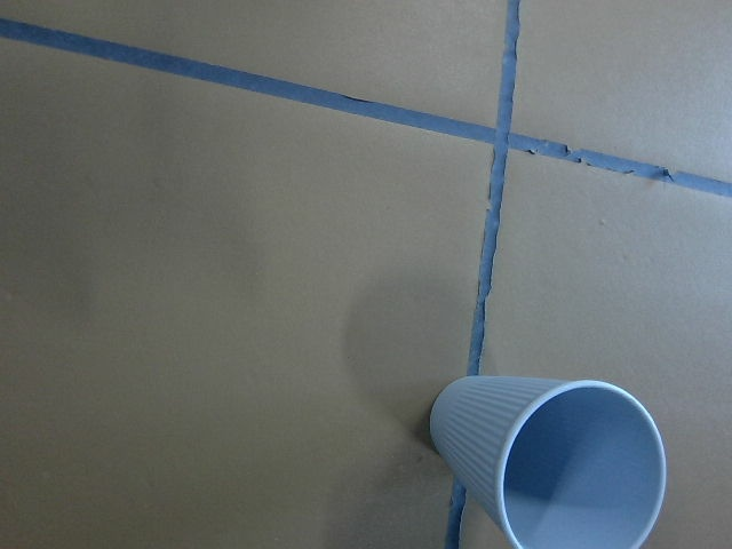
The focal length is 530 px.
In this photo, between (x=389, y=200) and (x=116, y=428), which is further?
(x=389, y=200)

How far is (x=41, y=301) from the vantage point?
0.878ft

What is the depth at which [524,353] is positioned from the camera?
0.336m

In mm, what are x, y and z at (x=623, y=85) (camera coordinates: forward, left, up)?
(360, -174, 130)

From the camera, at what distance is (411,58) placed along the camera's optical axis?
32.1cm

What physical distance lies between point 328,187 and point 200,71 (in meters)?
0.093

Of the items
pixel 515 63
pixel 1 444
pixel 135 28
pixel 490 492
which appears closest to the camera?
pixel 490 492

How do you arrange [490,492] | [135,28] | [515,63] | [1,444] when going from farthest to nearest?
[515,63]
[135,28]
[1,444]
[490,492]

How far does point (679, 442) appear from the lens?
0.364 m

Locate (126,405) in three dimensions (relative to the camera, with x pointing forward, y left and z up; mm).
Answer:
(276, 125, -66)

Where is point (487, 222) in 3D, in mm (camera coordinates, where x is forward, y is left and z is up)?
(332, -76, 34)

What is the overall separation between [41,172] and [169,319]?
0.098 meters

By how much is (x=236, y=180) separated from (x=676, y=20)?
12.90 inches

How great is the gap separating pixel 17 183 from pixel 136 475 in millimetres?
161

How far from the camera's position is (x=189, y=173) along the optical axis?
28.7cm

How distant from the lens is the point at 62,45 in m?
0.273

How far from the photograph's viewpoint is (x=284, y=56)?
302mm

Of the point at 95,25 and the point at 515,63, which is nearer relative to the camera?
the point at 95,25

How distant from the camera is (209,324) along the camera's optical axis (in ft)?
0.945

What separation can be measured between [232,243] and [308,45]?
0.401 ft

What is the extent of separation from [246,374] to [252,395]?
1.2 cm

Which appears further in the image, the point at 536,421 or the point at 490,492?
the point at 536,421

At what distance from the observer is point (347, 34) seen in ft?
1.023
